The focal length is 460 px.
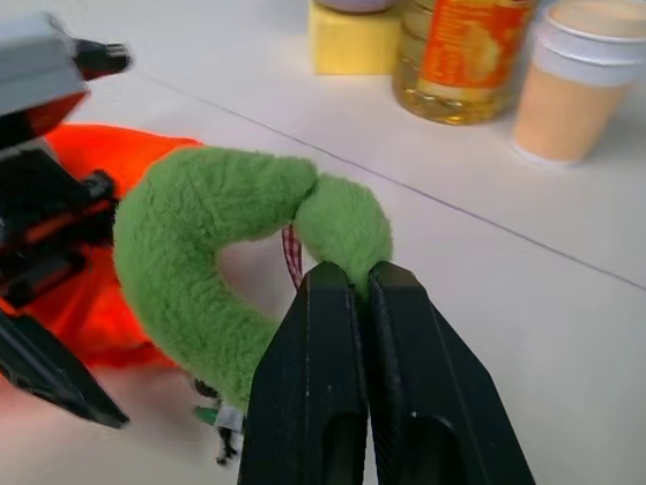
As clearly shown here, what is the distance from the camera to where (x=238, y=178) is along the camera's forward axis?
0.335 ft

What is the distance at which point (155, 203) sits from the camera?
9.6cm

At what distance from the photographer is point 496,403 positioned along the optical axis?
0.063 m

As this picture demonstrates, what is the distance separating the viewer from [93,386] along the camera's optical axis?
0.509 ft

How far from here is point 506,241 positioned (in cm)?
28.2

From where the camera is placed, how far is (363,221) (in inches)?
3.84

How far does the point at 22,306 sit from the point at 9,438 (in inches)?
2.27

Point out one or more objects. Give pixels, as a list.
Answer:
- green plush ring (213,256)

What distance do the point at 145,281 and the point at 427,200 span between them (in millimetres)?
241

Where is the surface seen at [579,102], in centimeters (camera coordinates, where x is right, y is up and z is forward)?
(17.3, 9.5, 31.2)

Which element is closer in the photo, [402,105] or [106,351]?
[106,351]

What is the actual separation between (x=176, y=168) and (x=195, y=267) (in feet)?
0.074

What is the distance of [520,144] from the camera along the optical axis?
0.353 metres

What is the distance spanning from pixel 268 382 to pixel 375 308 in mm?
26

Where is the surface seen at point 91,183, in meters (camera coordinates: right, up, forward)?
(-0.097, 0.025, 0.187)

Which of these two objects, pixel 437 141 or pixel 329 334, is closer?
pixel 329 334

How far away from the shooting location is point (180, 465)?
182 millimetres

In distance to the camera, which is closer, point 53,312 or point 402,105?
point 53,312
